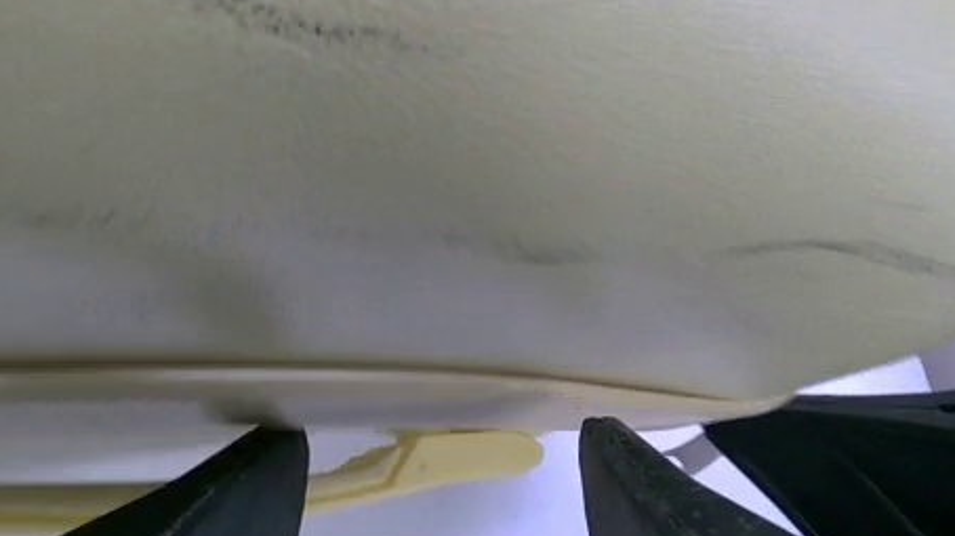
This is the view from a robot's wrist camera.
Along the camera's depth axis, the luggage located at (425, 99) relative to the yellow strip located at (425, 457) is closer.
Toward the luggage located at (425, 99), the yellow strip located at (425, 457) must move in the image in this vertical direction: up.
